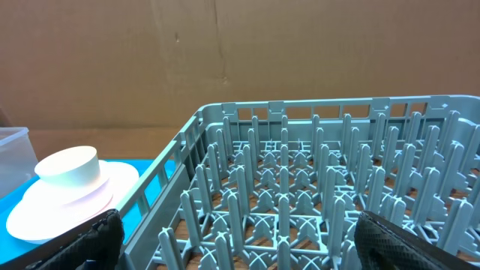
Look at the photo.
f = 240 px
How far does the dish rack at <301, 172> sit to either side of the jaws in metres? Answer in JSON. Use signs: + is right.
Answer: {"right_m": 0.101}
Along the gripper's pointing direction, how far is the fingertip plane from the dish rack at <301, 172> in metres? Answer in JSON.
Answer: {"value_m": 0.262}
